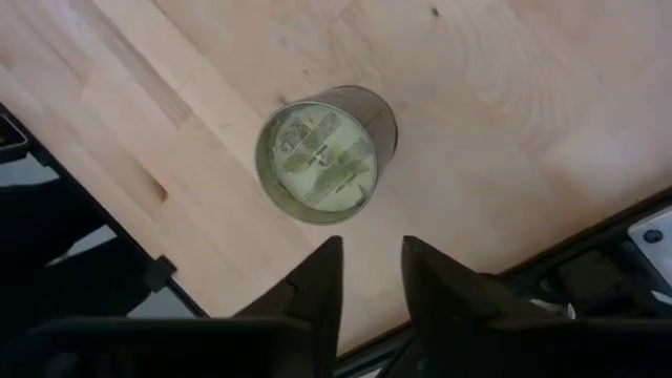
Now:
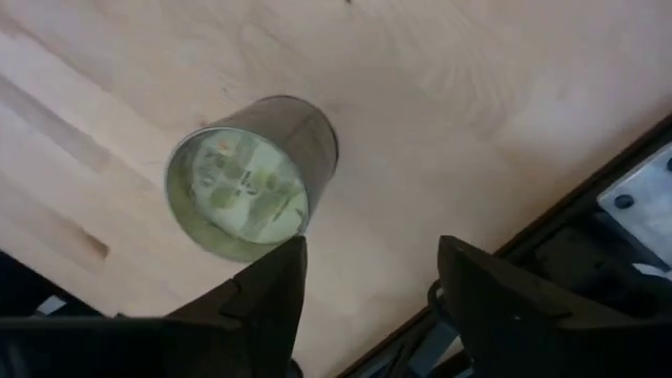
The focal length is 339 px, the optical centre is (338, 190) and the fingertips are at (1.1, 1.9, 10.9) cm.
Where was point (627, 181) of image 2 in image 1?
[659, 218]
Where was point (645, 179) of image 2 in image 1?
out of view
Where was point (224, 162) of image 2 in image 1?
[306, 133]
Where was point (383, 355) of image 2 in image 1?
[394, 340]
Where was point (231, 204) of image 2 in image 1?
[302, 170]
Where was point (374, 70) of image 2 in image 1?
[445, 78]
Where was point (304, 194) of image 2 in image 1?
[370, 172]
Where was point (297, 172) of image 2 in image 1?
[370, 153]
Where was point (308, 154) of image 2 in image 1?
[380, 140]
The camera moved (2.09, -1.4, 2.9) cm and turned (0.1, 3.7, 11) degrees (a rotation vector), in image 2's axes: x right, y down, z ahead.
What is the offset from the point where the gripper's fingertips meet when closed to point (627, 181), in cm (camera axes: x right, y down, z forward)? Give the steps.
Match in image 1: (659, 218)
Lens distortion: small
Corrected for the turn = (659, 218) rotated by (-0.1, -3.7, -11) degrees = (619, 161)
Shift in y = 161 - 181 = -20 px
Pixels from centre = 161 - 190 = -29 px
Depth = (focal length * move down - pixels from centre * move ahead) / shift = (339 * (-1.4) - (-29) * 2.9) / (-20) = (-474.6 - (-84.1)) / (-20) = -390.5 / (-20) = 19.5 cm
Right of the camera ~ 16.8 cm
Down from the camera ~ -0.6 cm
From the fingertips = (right, down, depth) - fingertips = (16.8, -0.6, 19.5) - (1.1, 1.9, 10.9) = (15.7, -2.5, 8.6) cm
Would the fingertips close on that exact spot? no
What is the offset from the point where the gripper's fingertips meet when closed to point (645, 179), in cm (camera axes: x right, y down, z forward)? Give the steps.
Match in image 1: out of view, so can't triangulate
Depth ~ 19.7 cm
Right of the camera ~ 18.1 cm
Down from the camera ~ -0.7 cm
From the fingertips = (right, down, depth) - fingertips = (18.1, -0.7, 19.7) - (1.1, 1.9, 10.9) = (17.0, -2.6, 8.8) cm
Would the fingertips close on that exact spot? no
